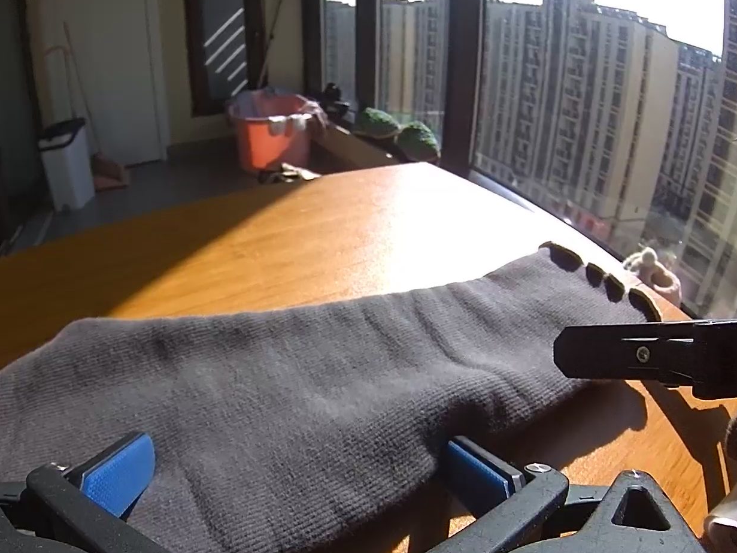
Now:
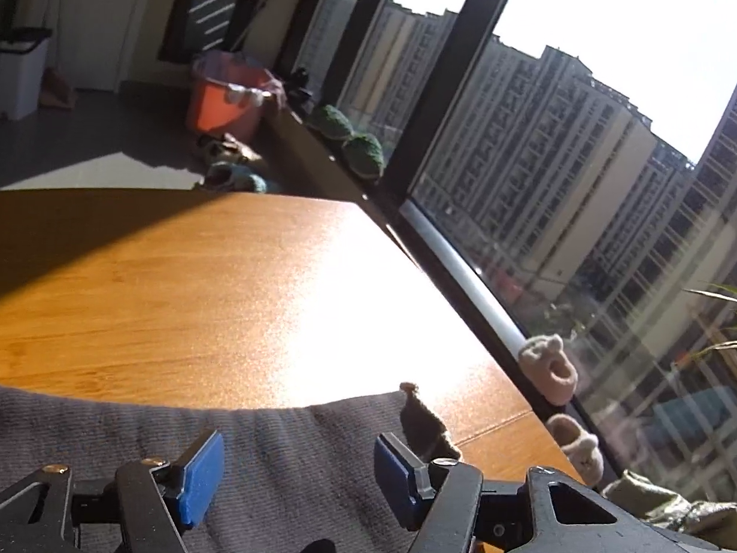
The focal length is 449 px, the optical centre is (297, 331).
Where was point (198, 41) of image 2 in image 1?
[224, 88]
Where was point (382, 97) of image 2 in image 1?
[415, 90]
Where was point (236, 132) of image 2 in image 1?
[292, 159]
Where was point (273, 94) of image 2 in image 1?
[313, 115]
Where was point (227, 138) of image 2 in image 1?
[285, 168]
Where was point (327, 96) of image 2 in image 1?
[364, 101]
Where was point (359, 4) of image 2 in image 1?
[358, 11]
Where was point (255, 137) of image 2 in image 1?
[310, 159]
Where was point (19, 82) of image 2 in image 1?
[68, 170]
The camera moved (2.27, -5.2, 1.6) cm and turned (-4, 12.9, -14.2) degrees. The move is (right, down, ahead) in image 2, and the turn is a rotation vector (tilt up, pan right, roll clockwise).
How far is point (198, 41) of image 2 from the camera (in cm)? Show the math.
In image 1: (224, 88)
Lens distortion: too large to triangulate
Estimated depth: about 199.0 cm
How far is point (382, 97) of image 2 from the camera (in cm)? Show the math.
In image 1: (415, 90)
Lens distortion: too large to triangulate
Estimated depth: about 153.8 cm
